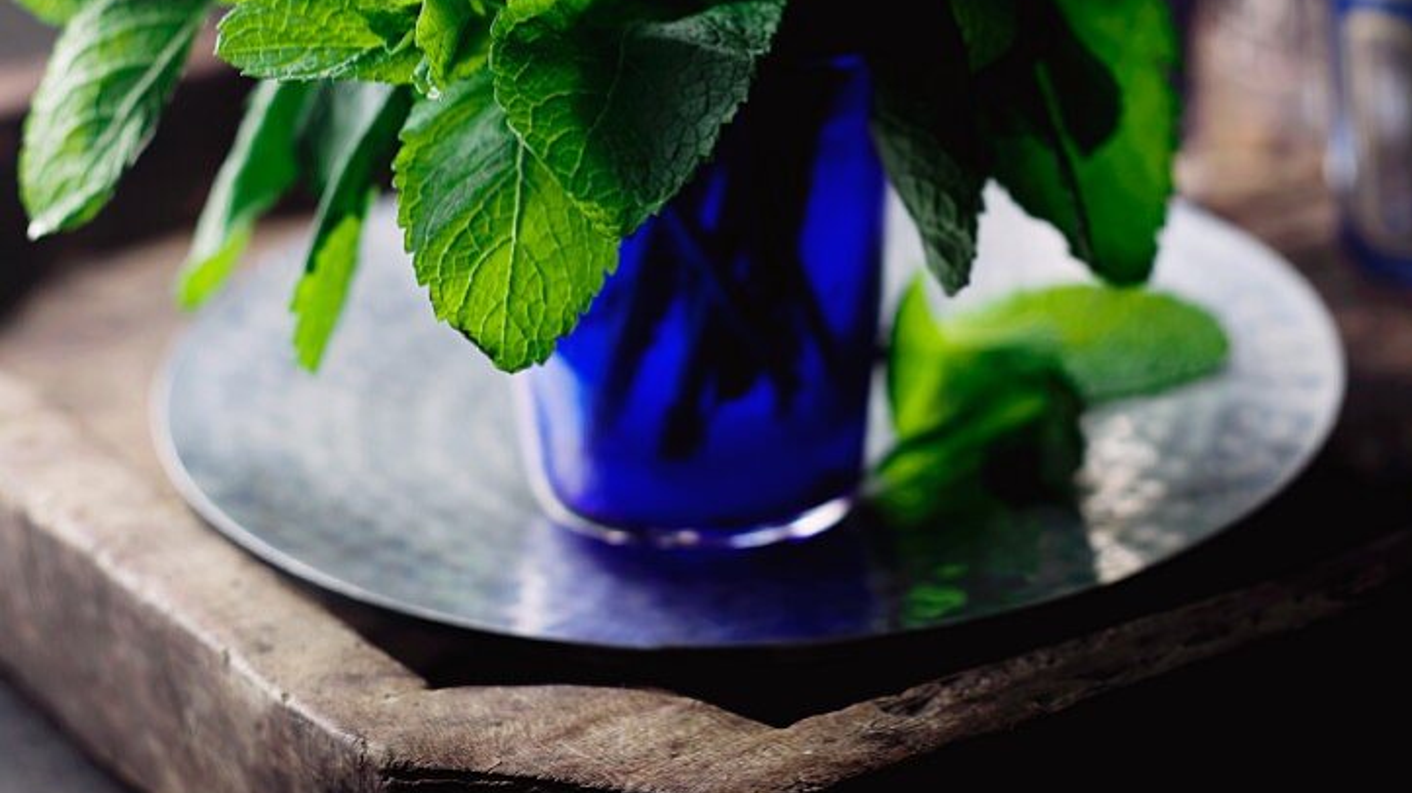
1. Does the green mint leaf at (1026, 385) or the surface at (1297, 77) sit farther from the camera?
the surface at (1297, 77)
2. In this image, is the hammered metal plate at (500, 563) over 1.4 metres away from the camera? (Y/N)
N
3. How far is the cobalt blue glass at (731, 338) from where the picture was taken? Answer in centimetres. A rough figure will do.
about 69 centimetres
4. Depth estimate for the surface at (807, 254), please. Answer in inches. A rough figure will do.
about 28 inches
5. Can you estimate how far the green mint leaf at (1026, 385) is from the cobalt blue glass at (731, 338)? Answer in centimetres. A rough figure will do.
about 7 centimetres
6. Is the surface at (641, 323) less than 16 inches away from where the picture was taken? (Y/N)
N
